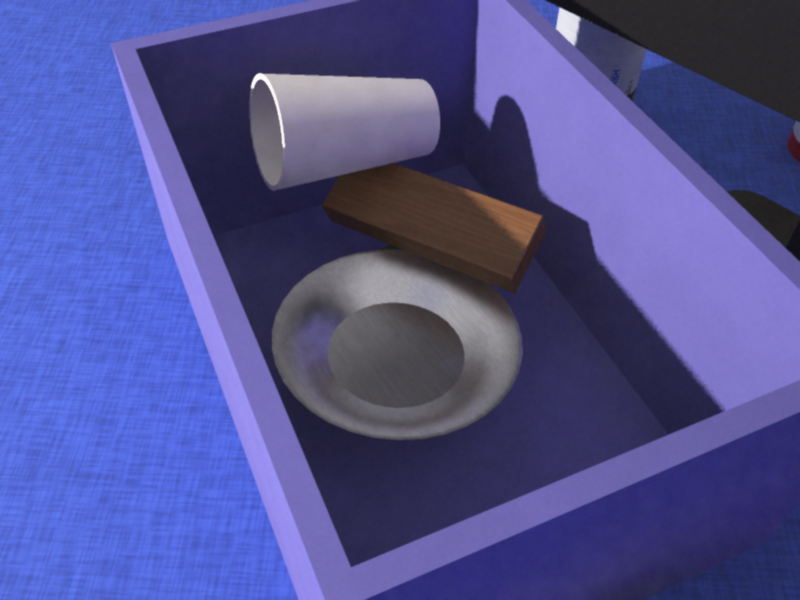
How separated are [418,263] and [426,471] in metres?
0.137

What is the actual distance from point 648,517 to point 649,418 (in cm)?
18.7

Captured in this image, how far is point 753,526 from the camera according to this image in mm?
436

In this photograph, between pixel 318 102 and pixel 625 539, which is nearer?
pixel 625 539

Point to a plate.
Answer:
[396, 345]

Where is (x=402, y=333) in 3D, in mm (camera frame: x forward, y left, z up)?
(521, -2, -21)

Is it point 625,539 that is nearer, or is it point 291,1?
point 625,539

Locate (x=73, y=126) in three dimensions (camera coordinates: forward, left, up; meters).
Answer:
(0.724, 0.287, 0.153)

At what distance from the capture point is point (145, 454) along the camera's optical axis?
1.672 feet

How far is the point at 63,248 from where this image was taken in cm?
62.6

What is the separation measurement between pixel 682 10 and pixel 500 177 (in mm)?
174

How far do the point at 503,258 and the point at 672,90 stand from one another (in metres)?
0.363

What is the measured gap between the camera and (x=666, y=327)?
0.484 meters

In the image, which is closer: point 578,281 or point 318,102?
point 318,102

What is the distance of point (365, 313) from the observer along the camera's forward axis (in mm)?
531

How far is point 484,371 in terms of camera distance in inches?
19.46

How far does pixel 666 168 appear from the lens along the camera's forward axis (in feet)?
1.437

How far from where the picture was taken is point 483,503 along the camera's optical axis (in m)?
0.486
